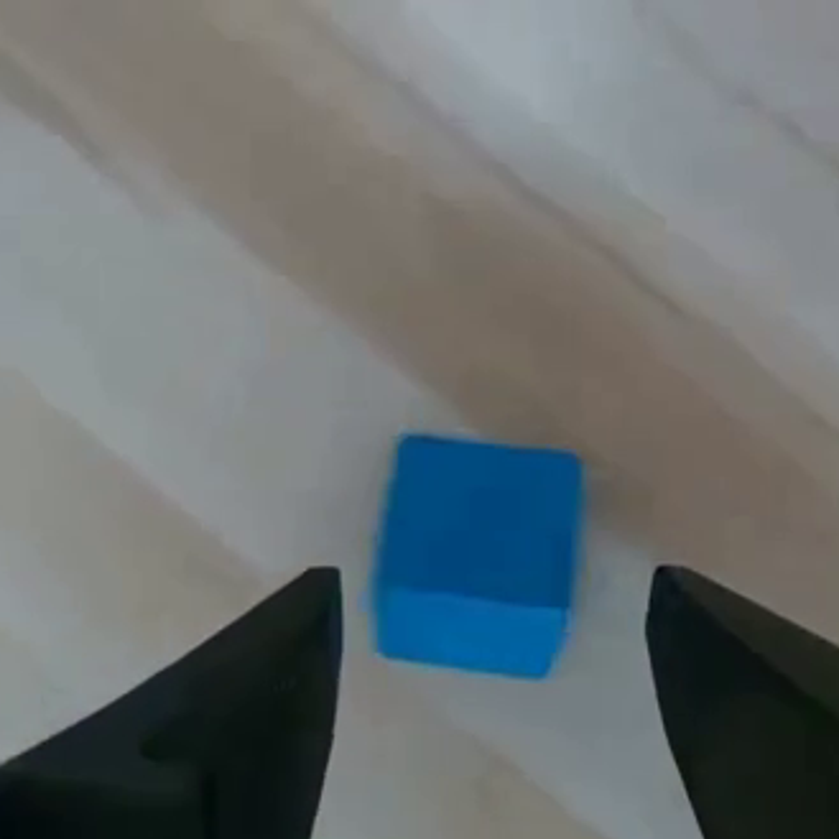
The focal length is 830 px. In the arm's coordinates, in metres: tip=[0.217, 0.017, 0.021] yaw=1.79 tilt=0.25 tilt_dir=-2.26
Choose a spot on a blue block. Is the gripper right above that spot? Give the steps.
Blue block: at (485, 498)
Where the gripper would land: (506, 566)
Gap right in the picture: about -0.004 m
Gap up in the picture: about 0.008 m
Picture right, in the arm's axes = (cos(yaw), sin(yaw)) = (cos(1.79), sin(1.79)) = (-0.217, 0.976)
Picture up, in the arm's axes = (-sin(yaw), cos(yaw)) = (-0.976, -0.217)
Move = gap right * picture right + gap up * picture up = -0.004 * (-0.217, 0.976) + 0.008 * (-0.976, -0.217) = (-0.007, -0.006) m
Target = tip + move = (0.217, 0.017) + (-0.007, -0.006) = (0.210, 0.011) m
Distance to move = sqrt((-0.007)^2 + (-0.006)^2) = 0.009 m
Lined up (within 0.02 m)? 0.009 < 0.02, so yes
